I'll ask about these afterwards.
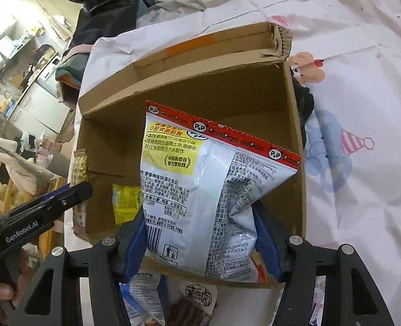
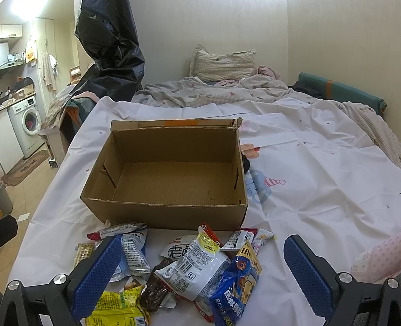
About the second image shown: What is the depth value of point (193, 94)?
115.8 cm.
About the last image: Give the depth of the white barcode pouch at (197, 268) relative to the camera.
22.0 cm.
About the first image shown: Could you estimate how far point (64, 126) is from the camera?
212.4 cm.
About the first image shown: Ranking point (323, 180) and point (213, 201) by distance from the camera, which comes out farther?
Point (323, 180).
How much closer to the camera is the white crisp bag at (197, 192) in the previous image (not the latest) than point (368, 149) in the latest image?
41.0 cm.
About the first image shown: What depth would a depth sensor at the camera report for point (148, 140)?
10.0 cm.
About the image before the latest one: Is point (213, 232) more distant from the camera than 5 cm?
Yep.
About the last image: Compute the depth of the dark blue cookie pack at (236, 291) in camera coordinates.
18.8 cm.
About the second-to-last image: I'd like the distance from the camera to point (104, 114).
23.6 cm.
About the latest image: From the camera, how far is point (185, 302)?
21.8 cm.
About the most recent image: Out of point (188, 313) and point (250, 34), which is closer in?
Point (188, 313).
